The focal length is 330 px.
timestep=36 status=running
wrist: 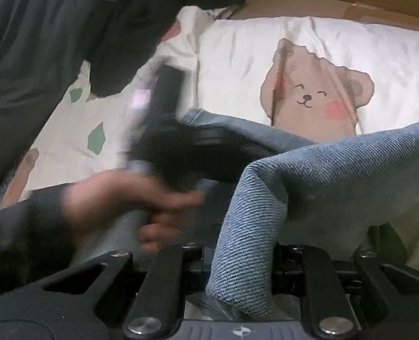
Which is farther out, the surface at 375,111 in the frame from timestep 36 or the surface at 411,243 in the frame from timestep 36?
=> surface at 375,111 in the frame from timestep 36
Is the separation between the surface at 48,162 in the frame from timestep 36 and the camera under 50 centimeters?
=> no
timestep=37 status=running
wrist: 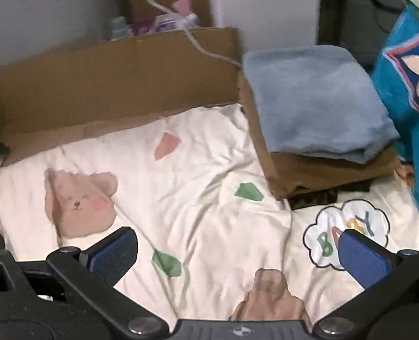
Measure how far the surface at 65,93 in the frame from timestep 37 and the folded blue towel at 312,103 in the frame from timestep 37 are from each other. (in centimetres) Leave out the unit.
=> 64
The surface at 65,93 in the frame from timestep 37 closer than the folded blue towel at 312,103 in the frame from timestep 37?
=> no
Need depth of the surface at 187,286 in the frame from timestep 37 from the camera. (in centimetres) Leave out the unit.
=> 51
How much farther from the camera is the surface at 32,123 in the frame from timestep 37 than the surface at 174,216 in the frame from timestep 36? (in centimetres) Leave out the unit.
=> 58
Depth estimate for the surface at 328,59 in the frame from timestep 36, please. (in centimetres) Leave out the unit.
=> 49
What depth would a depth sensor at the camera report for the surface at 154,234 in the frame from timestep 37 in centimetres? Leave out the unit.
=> 58
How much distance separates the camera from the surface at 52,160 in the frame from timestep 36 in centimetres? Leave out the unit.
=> 65
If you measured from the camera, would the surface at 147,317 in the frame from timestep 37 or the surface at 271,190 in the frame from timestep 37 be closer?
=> surface at 147,317 in the frame from timestep 37
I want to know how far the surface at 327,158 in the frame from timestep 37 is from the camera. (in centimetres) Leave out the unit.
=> 54
